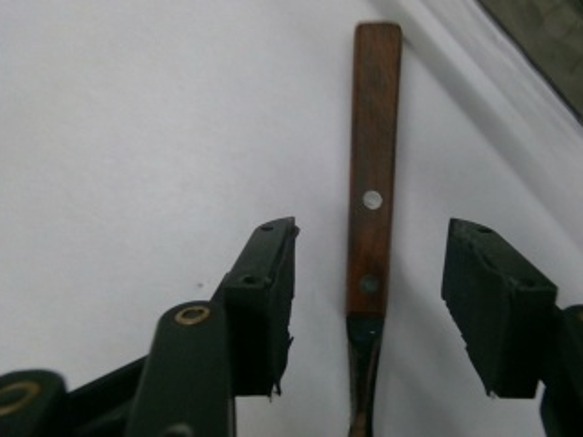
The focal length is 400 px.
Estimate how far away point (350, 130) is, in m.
0.135
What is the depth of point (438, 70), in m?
0.140
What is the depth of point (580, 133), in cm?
14.0
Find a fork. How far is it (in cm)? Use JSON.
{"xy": [370, 226], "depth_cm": 12.8}
